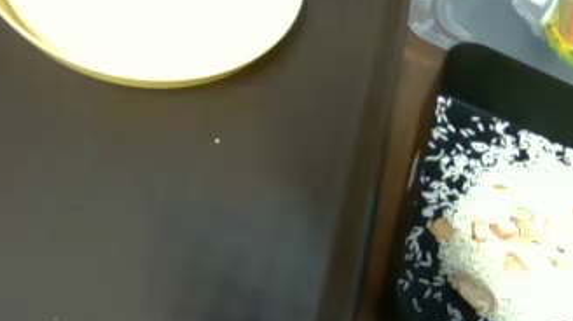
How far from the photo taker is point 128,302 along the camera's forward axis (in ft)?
0.852

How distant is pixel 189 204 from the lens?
291 millimetres

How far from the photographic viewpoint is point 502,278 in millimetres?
311

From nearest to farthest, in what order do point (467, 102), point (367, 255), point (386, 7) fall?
point (367, 255)
point (467, 102)
point (386, 7)

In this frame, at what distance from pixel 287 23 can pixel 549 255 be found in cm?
21.1

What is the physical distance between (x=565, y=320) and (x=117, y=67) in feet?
0.942

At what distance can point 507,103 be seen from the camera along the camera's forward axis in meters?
0.367

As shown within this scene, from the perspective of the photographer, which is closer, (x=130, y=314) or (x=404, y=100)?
(x=130, y=314)

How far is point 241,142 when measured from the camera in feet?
1.039

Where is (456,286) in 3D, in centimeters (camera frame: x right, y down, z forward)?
(9.4, 7.0, 30.2)

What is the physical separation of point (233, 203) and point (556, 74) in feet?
0.797

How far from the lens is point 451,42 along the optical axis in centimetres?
39.1

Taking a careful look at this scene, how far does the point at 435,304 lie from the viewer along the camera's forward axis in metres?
0.295

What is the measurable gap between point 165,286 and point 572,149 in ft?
0.914

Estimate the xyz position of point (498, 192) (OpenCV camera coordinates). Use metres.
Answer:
(0.129, 0.020, 0.340)

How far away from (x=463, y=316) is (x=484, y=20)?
0.713 feet

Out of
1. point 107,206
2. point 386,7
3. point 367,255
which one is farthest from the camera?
point 386,7

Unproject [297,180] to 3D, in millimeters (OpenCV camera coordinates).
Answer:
(7, 12, 313)

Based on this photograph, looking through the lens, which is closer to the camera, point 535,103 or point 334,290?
point 334,290

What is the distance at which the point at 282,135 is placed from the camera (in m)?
0.325

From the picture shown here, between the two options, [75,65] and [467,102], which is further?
[467,102]

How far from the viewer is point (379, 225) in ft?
1.028

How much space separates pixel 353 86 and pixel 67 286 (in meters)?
0.201
